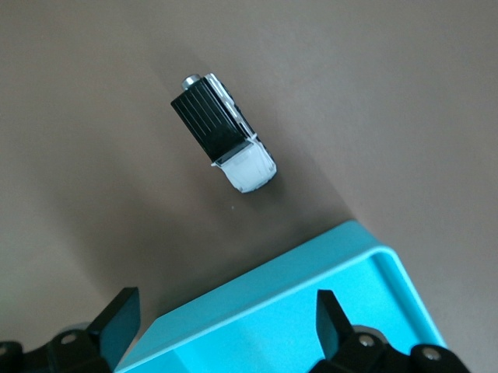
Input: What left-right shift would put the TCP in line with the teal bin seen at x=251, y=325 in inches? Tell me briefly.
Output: 0.5 inches right, approximately.
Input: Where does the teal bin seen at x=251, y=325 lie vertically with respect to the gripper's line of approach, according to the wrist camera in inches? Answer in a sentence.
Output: Shift 5.7 inches down to line up.
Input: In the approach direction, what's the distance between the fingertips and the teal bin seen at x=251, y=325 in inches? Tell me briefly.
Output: Something like 8.3 inches.
